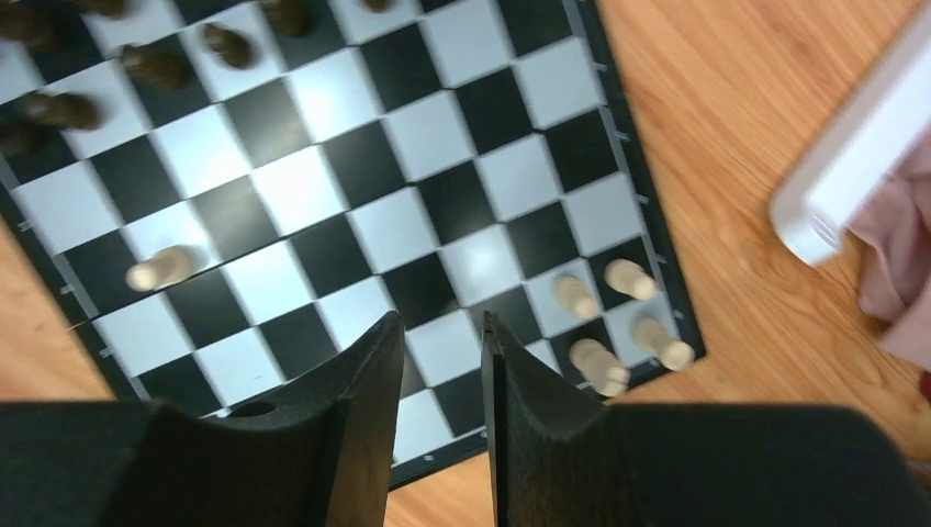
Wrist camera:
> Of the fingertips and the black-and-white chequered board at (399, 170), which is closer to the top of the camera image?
the black-and-white chequered board at (399, 170)
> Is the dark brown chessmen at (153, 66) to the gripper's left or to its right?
left
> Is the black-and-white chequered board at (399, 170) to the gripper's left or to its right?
left
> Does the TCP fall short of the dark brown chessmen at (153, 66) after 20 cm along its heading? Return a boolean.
false
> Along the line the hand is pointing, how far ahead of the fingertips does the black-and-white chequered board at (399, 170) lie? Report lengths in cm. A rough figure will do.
9 cm
